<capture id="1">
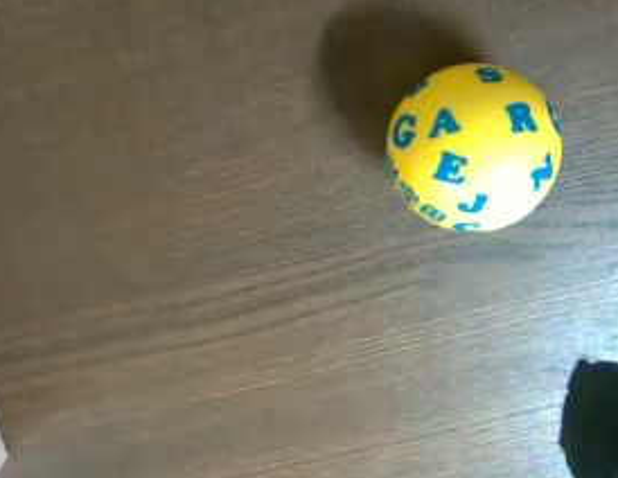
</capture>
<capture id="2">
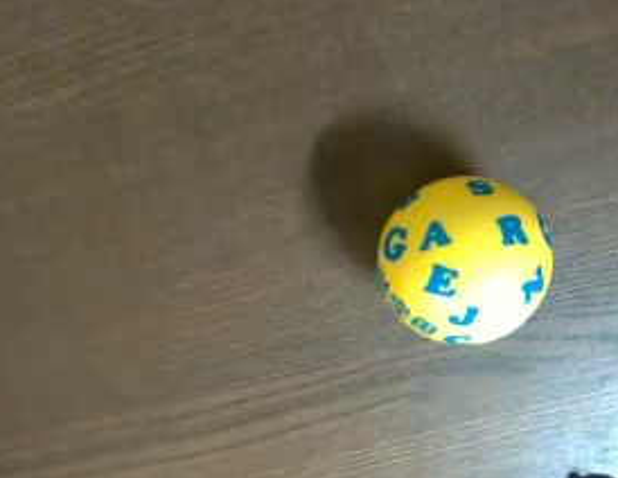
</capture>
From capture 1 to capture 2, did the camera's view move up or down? up
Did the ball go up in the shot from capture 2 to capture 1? yes
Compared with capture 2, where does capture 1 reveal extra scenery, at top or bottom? bottom
